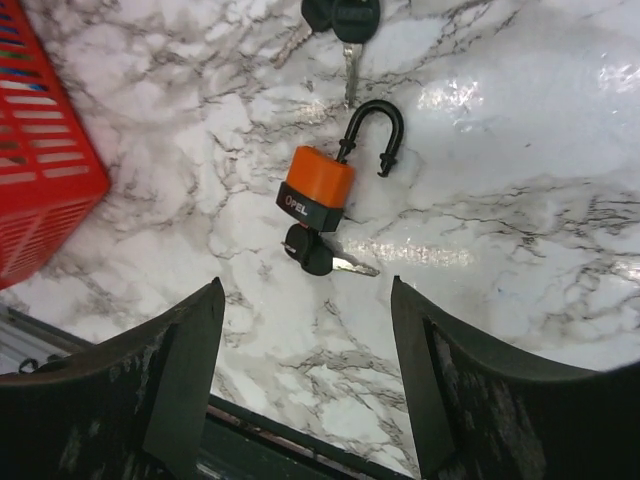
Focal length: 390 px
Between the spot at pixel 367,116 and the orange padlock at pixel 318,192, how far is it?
About 5.4 centimetres.
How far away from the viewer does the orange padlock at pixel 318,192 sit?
About 23.8 centimetres.
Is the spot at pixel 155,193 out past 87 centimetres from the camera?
No.
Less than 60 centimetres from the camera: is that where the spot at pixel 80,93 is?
Yes.
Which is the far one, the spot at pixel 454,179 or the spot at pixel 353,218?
The spot at pixel 353,218.
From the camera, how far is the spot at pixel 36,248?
About 41.0 centimetres.
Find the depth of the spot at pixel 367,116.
About 23.6 centimetres.
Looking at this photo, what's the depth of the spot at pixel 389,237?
About 24.8 centimetres.
